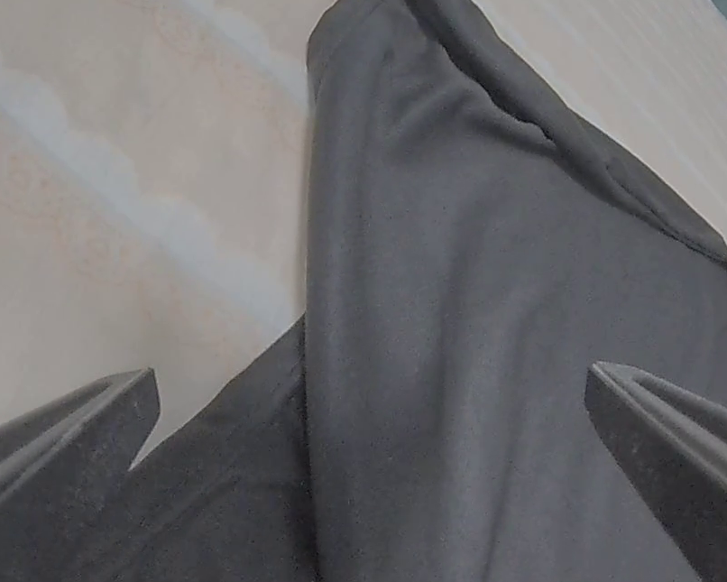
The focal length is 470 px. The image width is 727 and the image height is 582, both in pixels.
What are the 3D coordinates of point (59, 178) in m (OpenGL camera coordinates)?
(-0.086, 0.027, -0.115)

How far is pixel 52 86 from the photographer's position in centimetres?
11.5

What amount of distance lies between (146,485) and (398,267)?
102 mm

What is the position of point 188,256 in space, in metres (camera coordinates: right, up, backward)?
(-0.051, 0.008, -0.133)

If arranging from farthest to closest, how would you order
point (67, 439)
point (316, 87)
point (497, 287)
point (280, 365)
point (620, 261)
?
point (620, 261), point (497, 287), point (316, 87), point (280, 365), point (67, 439)

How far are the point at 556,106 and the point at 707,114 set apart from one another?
1.364ft

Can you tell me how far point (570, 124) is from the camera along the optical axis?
0.751 ft

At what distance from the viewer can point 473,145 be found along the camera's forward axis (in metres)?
0.201

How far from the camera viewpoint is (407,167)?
0.579ft

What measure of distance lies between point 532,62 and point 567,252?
12.8 centimetres

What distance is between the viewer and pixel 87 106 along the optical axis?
0.121 m

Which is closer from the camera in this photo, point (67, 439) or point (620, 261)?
point (67, 439)

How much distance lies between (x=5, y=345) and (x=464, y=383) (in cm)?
14.3

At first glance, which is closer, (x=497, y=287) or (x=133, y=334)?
(x=133, y=334)

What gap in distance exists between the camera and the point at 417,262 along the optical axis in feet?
0.559

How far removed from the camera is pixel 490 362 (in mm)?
181

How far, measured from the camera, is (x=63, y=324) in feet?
0.368

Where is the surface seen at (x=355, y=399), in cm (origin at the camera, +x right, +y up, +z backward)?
(-0.2, -3.3, -14.5)

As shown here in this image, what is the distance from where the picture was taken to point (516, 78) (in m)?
0.212

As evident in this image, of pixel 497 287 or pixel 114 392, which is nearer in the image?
pixel 114 392

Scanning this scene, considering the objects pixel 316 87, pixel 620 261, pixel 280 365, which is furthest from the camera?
pixel 620 261

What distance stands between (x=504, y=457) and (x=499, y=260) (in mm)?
78

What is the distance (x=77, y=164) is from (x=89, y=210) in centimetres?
1.4
